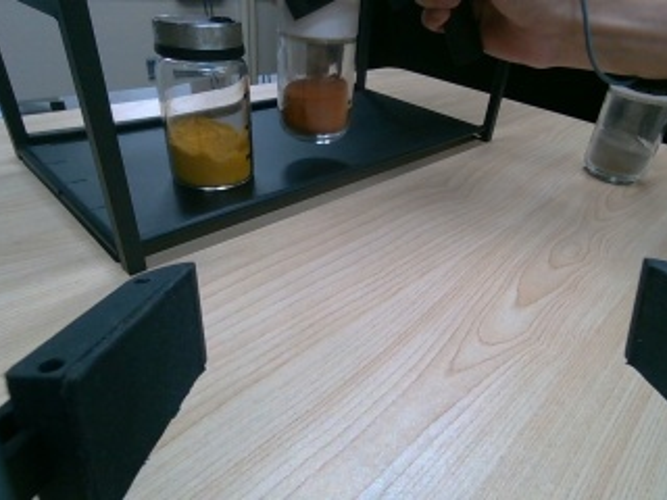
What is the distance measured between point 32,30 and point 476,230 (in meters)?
1.613

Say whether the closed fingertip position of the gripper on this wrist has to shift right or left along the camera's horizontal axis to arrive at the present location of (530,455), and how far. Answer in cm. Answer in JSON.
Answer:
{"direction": "right", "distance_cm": 6.3}

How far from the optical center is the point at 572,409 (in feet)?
0.656

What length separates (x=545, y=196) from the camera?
16.56 inches

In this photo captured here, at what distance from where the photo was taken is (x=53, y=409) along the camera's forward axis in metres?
0.058

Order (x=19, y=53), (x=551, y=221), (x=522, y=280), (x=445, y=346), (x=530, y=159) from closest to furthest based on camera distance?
(x=445, y=346) < (x=522, y=280) < (x=551, y=221) < (x=530, y=159) < (x=19, y=53)

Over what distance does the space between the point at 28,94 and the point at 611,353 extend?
5.711ft

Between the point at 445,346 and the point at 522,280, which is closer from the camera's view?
the point at 445,346

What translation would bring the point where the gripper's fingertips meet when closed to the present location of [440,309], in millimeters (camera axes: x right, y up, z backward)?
(44, -26, -145)

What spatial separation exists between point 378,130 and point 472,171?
4.80 inches

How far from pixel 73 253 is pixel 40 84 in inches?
60.05

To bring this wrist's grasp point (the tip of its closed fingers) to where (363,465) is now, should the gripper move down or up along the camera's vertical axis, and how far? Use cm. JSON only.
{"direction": "down", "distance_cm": 7.4}

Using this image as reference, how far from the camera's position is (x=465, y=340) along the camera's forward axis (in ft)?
0.772

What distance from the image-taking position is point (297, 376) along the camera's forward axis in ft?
0.680

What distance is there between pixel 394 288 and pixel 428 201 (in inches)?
5.49

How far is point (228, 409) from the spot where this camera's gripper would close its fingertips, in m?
0.113

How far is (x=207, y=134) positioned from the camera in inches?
13.09

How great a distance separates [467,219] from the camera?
36.0 cm

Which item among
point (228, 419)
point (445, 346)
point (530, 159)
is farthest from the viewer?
point (530, 159)

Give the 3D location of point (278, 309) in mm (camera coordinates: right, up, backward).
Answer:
(-29, -32, -246)

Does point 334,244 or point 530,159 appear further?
point 530,159

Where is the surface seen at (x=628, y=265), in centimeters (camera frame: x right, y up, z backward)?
(21.8, -1.2, -31.8)

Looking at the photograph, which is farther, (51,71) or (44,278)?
(51,71)

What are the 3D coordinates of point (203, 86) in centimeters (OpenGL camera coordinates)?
(-8.8, 11.2, -31.6)

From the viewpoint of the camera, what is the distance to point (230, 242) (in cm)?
30.2

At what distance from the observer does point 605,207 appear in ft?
1.342

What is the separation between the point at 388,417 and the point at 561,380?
9.3 centimetres
